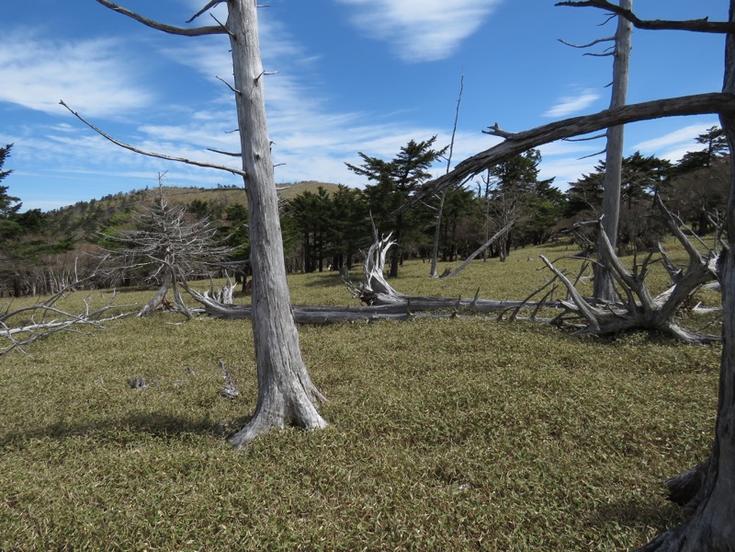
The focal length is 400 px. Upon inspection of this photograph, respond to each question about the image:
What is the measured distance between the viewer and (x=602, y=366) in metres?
7.34

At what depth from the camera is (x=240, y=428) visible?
18.8 feet

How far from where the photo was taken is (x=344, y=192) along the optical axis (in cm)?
4466

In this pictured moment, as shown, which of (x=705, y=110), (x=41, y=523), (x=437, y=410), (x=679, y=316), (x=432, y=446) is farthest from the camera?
(x=679, y=316)

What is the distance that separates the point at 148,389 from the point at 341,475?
5062 millimetres

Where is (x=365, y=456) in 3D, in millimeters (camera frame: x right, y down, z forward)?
(-27, 2154, 4746)

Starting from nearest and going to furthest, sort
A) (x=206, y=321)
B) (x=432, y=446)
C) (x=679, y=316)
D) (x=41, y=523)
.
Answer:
1. (x=41, y=523)
2. (x=432, y=446)
3. (x=679, y=316)
4. (x=206, y=321)

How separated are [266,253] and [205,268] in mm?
12080

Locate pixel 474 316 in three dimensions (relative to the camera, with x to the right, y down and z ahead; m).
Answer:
(3.18, 1.22, 11.83)

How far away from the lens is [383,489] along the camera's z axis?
4.06 metres

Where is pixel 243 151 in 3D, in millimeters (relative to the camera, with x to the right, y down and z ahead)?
(-1632, -1644, 5254)

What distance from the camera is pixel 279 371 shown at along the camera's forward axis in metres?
5.44

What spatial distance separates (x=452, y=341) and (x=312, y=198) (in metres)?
36.5

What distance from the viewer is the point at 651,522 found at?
11.2 ft

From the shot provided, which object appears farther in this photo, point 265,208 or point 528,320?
point 528,320

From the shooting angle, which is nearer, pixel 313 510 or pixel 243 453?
pixel 313 510

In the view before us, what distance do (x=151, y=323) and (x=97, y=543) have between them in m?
13.4

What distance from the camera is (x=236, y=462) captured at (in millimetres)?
4711

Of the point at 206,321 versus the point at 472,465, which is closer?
the point at 472,465

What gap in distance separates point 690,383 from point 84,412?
9794 mm

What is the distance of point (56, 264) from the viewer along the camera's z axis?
33.4 metres

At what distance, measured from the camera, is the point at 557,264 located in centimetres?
3173

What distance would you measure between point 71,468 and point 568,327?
1029cm
